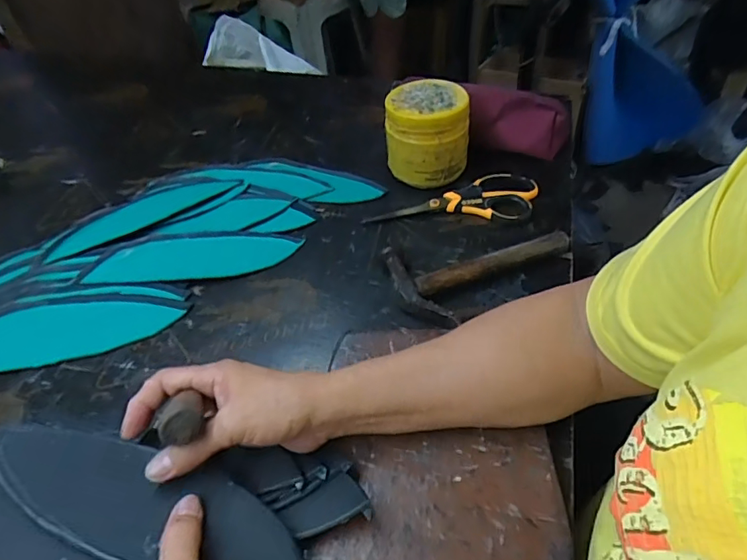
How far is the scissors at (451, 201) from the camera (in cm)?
59.3
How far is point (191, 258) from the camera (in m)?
0.524
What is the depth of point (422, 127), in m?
0.560
